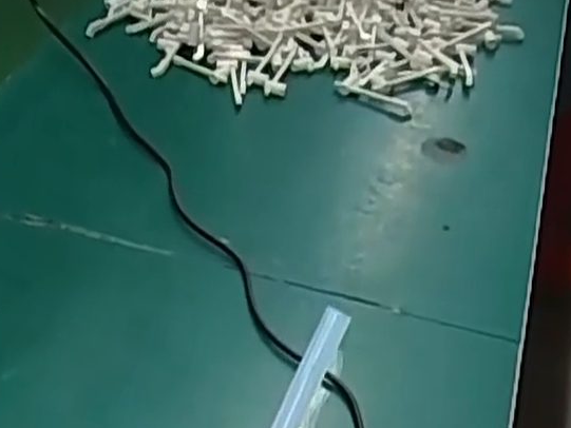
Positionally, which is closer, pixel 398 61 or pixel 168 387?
pixel 168 387

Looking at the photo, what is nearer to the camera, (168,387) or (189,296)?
(168,387)

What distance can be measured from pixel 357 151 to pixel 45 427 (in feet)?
1.055

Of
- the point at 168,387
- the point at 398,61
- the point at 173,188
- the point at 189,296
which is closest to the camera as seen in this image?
the point at 168,387

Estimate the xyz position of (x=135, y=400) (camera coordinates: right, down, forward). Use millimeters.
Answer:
(-83, 103, 458)

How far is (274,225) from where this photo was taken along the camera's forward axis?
0.564 metres

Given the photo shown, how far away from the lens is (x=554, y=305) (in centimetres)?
142.3

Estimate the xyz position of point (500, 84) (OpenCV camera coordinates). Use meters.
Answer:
(0.188, -0.113, 0.757)

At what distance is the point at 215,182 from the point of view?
59.0 centimetres

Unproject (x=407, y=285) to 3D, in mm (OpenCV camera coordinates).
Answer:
(77, 45, 536)

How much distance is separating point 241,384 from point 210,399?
2.0 cm

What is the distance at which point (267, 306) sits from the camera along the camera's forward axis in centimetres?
52.1

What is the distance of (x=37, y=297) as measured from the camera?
51.5 centimetres

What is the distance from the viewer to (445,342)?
20.17 inches

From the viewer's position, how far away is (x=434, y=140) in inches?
26.24

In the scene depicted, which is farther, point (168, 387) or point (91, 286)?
point (91, 286)

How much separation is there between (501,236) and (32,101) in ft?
1.251

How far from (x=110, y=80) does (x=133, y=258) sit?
219 mm

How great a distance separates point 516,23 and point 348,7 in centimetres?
15.9

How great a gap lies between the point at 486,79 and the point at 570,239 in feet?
3.328

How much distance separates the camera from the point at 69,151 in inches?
24.47

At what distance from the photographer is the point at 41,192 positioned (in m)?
0.586

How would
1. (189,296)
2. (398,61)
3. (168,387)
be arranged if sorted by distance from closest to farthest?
(168,387) → (189,296) → (398,61)
